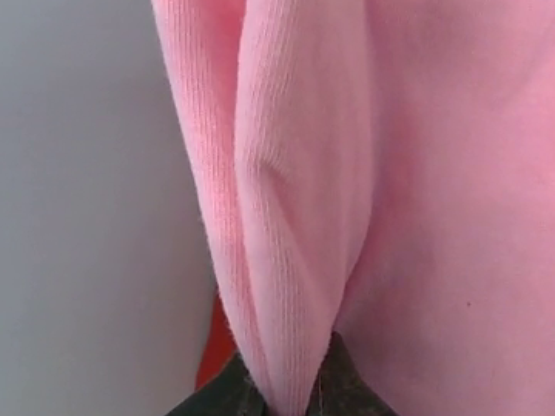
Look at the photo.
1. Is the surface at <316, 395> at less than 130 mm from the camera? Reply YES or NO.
YES
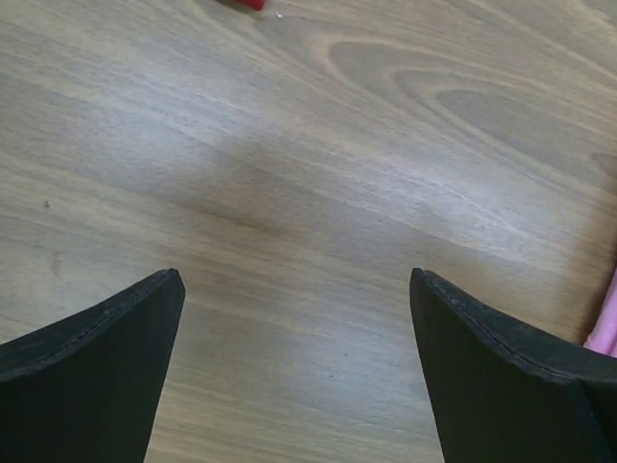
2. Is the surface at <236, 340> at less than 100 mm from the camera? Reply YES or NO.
NO
